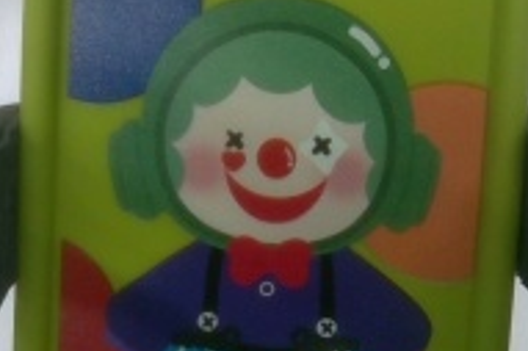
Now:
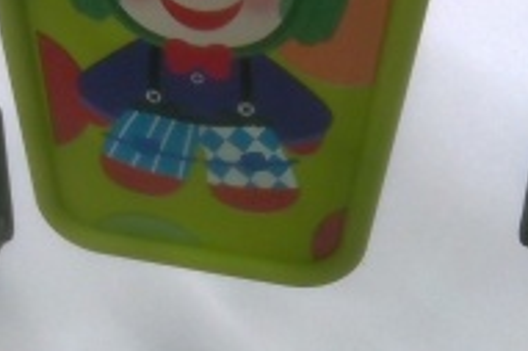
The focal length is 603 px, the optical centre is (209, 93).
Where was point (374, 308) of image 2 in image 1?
hidden
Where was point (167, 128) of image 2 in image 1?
moved
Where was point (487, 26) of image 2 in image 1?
hidden
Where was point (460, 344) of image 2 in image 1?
hidden
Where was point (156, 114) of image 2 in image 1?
moved
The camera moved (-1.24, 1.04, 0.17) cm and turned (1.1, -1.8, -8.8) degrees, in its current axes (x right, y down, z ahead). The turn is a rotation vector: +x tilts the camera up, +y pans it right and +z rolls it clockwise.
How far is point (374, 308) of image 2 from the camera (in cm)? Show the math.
In image 1: hidden, so can't triangulate
Depth ~ 19.6 cm
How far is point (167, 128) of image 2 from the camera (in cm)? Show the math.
In image 1: it moved, so can't triangulate
Depth ~ 11.2 cm
